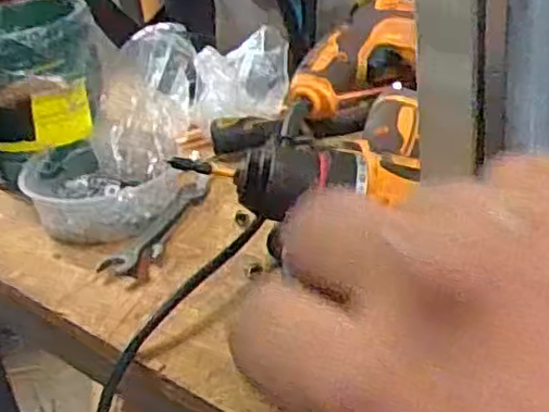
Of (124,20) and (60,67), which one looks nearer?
(60,67)

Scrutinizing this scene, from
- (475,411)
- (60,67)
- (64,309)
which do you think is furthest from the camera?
(60,67)

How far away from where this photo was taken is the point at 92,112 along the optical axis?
60.4 cm

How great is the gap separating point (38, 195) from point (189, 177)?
113mm

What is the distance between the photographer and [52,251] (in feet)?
1.675

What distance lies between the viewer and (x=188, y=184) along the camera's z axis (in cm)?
55.0

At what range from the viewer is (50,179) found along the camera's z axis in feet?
1.865

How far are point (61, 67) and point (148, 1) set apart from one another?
270 mm

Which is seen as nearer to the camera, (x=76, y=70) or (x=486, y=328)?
(x=486, y=328)

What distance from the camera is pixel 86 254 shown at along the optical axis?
497 millimetres

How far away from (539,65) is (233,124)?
36.2 centimetres

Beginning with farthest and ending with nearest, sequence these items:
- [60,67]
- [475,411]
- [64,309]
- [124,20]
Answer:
[124,20], [60,67], [64,309], [475,411]

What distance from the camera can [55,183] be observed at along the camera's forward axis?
57.5cm

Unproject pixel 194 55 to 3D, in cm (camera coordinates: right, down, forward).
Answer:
(-6.6, -12.2, 60.1)

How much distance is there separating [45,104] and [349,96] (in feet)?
0.767

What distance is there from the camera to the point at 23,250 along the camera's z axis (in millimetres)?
519

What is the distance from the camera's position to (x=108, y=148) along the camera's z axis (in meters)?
0.573

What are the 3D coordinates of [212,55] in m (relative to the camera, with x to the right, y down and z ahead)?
(-0.051, -0.123, 0.607)

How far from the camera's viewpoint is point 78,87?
1.901 ft

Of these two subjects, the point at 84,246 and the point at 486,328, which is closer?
the point at 486,328

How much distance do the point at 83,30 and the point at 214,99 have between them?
118 mm

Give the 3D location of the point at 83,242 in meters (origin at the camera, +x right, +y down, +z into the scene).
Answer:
(-0.130, 0.025, 0.502)

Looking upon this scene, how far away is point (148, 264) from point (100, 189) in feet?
0.332
